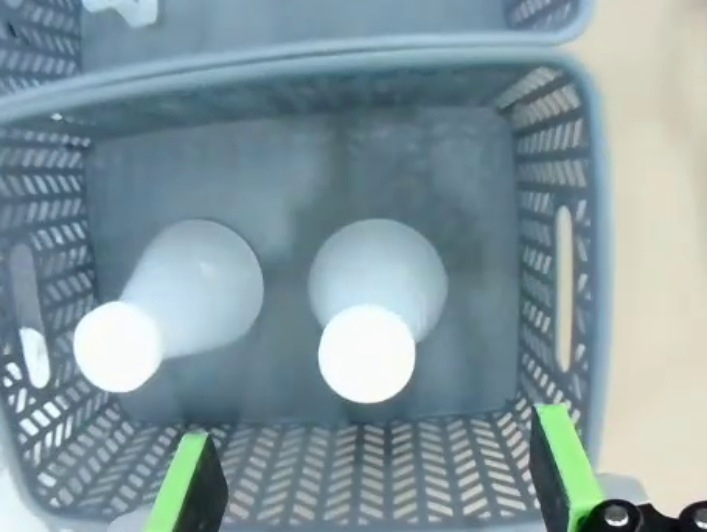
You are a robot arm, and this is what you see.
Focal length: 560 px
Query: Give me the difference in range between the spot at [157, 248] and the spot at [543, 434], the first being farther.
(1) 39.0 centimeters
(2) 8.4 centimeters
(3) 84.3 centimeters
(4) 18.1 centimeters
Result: (4)
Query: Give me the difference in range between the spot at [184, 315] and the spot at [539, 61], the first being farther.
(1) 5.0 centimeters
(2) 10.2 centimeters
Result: (1)
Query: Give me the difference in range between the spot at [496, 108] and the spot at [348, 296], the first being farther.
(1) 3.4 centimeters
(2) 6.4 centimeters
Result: (2)
